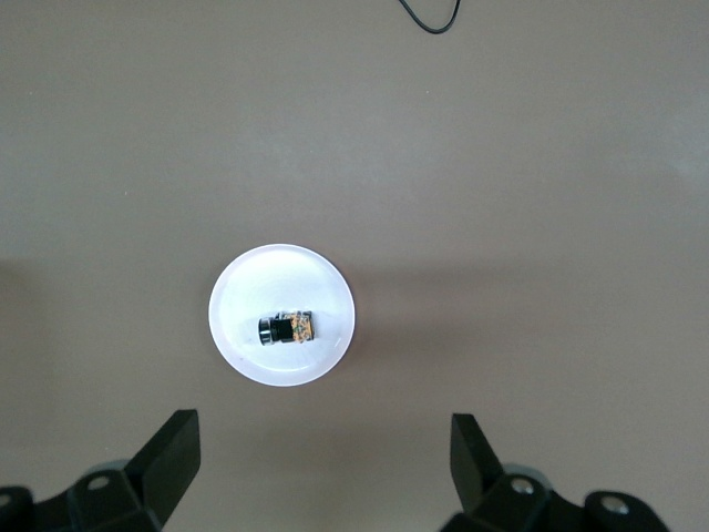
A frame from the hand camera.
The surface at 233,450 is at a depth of 58.5 cm.
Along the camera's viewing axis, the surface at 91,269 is 55.1 cm out.
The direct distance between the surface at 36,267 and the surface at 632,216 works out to 77.3 cm.
